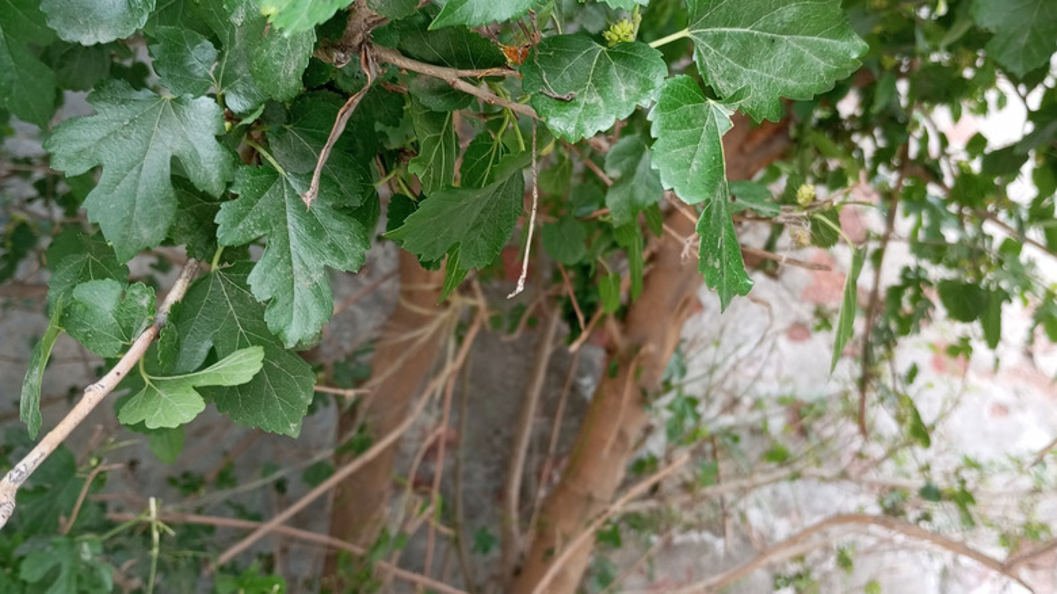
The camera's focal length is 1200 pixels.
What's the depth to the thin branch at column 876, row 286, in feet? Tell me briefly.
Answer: Looks like 4.6 feet.
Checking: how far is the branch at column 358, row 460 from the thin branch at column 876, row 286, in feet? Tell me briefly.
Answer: About 2.2 feet.
